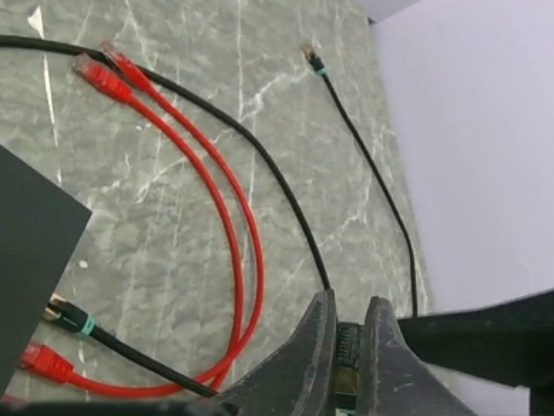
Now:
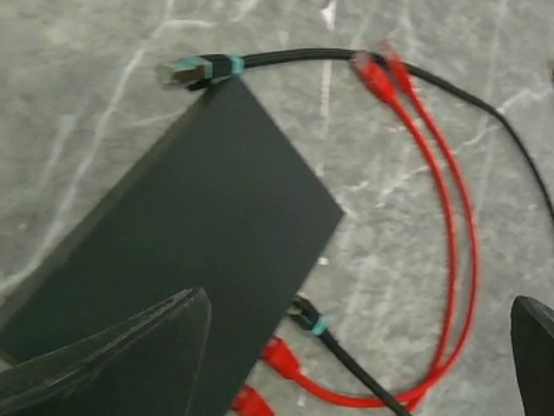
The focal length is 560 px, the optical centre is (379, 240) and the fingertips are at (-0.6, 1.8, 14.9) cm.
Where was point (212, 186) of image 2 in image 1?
out of view
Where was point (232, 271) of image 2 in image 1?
out of view
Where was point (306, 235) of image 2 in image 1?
[52, 243]
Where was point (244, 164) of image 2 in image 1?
out of view
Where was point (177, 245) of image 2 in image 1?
out of view
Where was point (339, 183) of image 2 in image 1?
[86, 186]
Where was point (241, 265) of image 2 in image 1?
out of view
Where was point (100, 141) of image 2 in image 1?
out of view
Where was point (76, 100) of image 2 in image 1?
out of view
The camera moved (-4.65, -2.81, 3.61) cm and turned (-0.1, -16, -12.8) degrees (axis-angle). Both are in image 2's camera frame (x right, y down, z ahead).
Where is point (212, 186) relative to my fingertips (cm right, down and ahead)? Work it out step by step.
Same point in image 1: out of view, so can't triangulate
Estimated depth ~ 25.6 cm
Right of the camera = (x - centre x) * depth / focal length = (212 - 379) * 25.6 / 560 = -7.6 cm
Down from the camera = (y - centre y) * depth / focal length = (186 - 240) * 25.6 / 560 = -2.5 cm
Offset = (right, down, depth) - fingertips = (-7.6, -2.5, 25.6) - (-0.6, 1.8, 14.9) = (-7.0, -4.3, 10.7) cm
Between the fingers? no
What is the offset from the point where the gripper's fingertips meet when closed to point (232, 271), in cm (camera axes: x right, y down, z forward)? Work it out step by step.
Same point in image 1: out of view, so can't triangulate
Estimated depth ~ 26.2 cm
Right of the camera = (x - centre x) * depth / focal length = (232 - 379) * 26.2 / 560 = -6.9 cm
Down from the camera = (y - centre y) * depth / focal length = (271 - 240) * 26.2 / 560 = 1.5 cm
Offset = (right, down, depth) - fingertips = (-6.9, 1.5, 26.2) - (-0.6, 1.8, 14.9) = (-6.3, -0.3, 11.3) cm
Between the fingers? no
